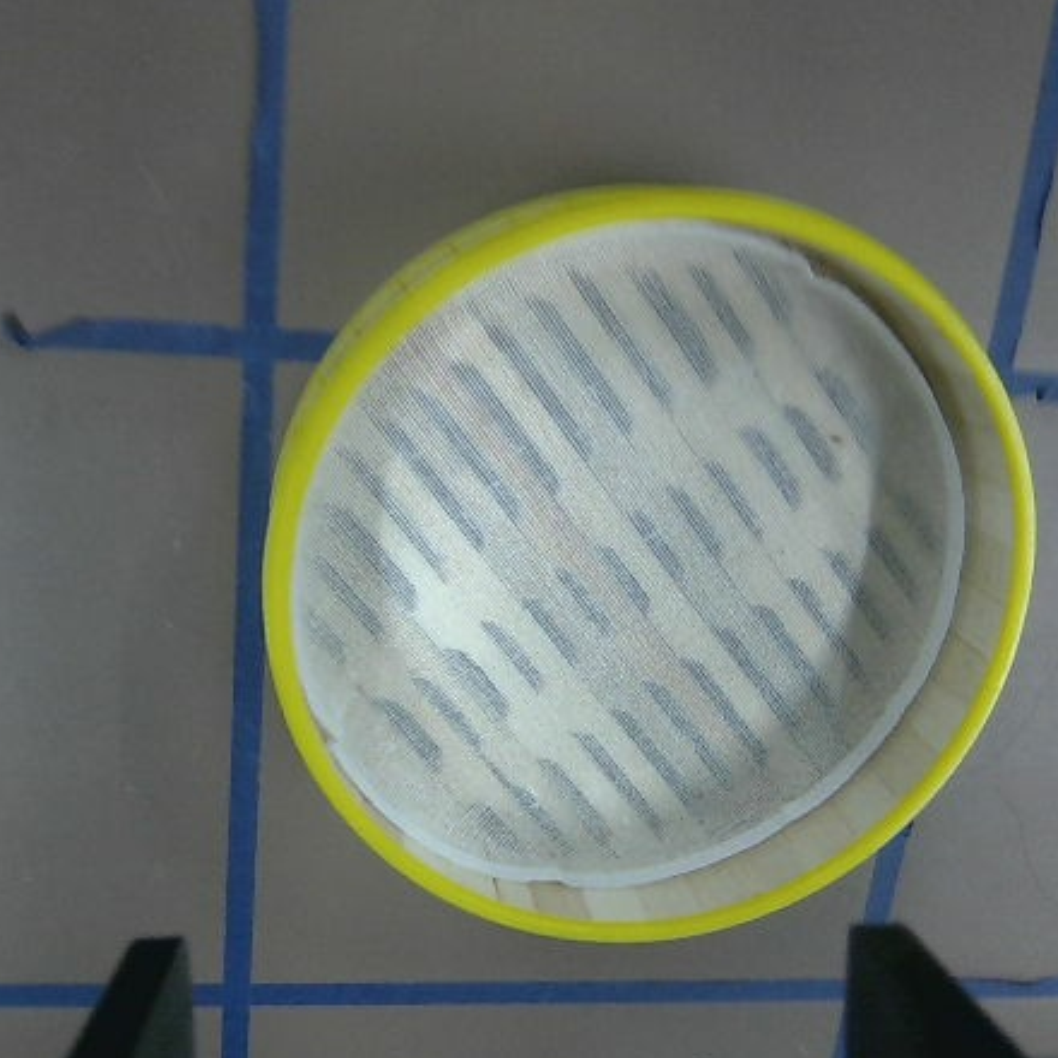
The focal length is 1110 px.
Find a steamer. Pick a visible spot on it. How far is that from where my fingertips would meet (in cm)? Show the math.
Where the fingertips would meet: at (512, 961), depth ≈ 16.0 cm
Steamer: at (287, 575), depth ≈ 29.8 cm
Forward = object depth - fingertip depth = 29.8 - 16.0 = 13.8 cm
Right of the fingertips ≈ -5.1 cm
Down from the fingertips ≈ -5.1 cm
Distance = sqrt(forward^2 + right^2 + down^2) = sqrt(13.8^2 + (-5.1)^2 + (-5.1)^2) = 15.6 cm
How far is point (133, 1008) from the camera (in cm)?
12.6
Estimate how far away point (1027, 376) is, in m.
0.37
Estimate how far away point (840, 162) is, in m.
0.34
